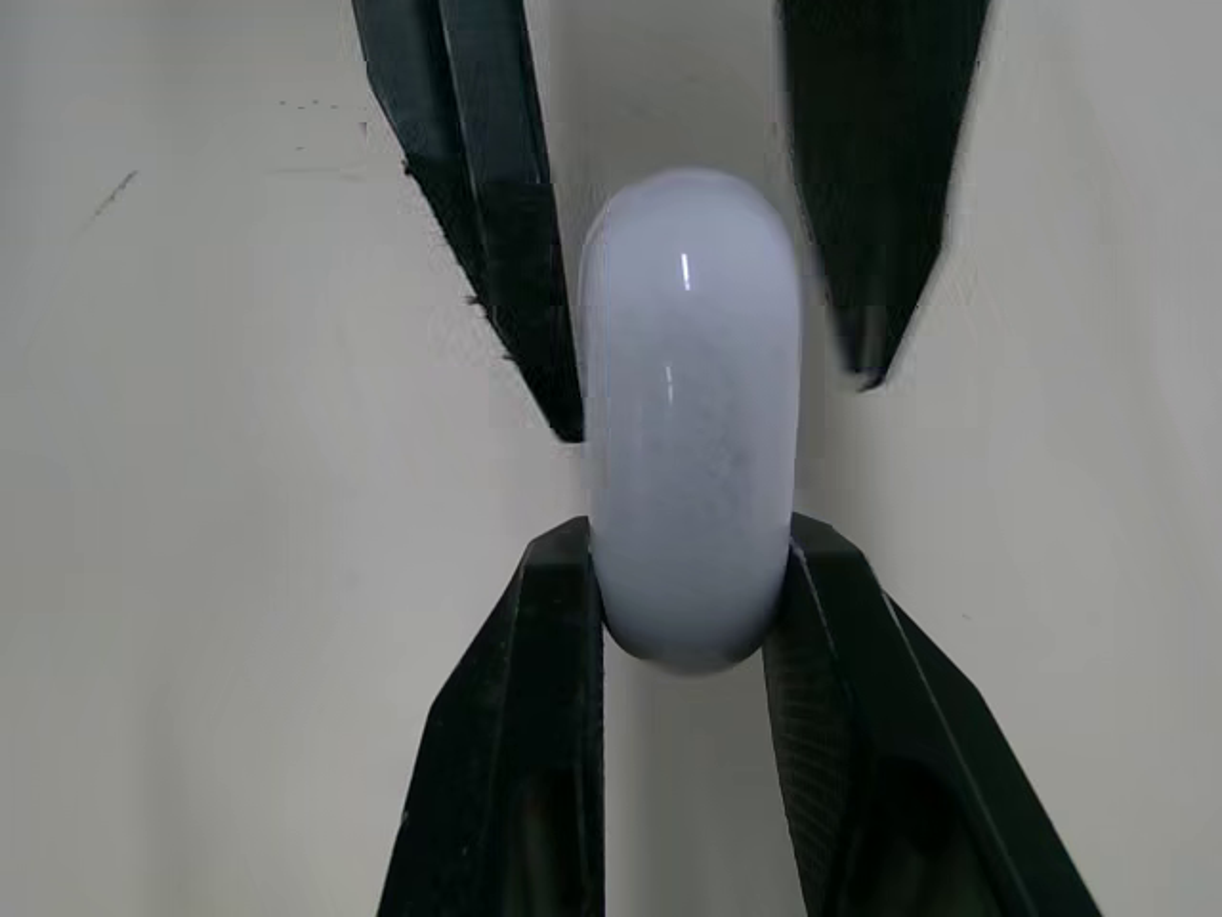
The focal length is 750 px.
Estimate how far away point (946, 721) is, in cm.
6.3
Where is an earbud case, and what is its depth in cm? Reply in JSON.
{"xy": [688, 362], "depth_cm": 6.7}
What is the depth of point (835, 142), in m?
0.079
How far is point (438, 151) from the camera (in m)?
0.070
